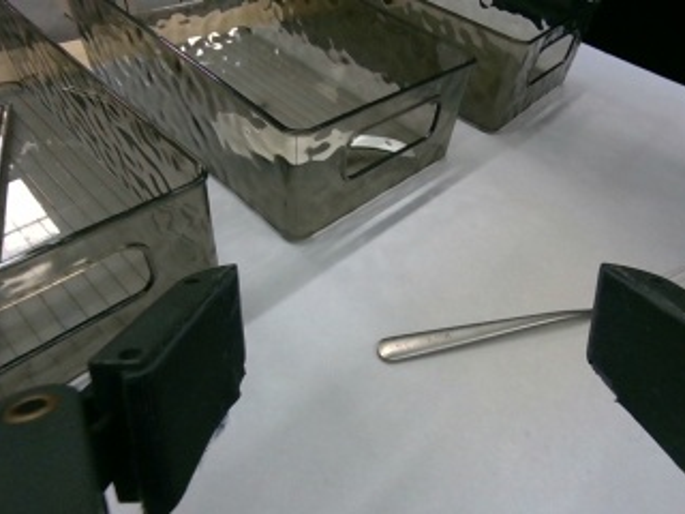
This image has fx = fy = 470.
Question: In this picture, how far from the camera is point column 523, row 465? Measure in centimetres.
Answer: 19.7

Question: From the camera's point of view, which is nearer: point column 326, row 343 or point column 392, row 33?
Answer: point column 326, row 343

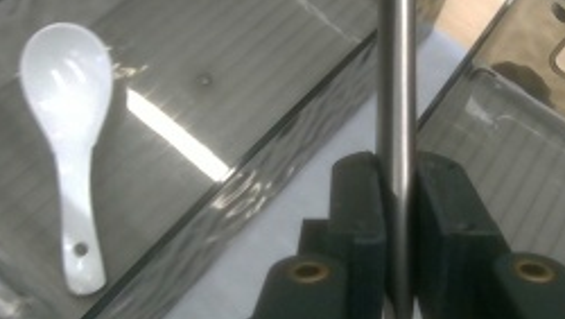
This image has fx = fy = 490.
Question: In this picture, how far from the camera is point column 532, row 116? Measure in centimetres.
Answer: 28.0

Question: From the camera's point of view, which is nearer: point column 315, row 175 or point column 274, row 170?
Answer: point column 274, row 170

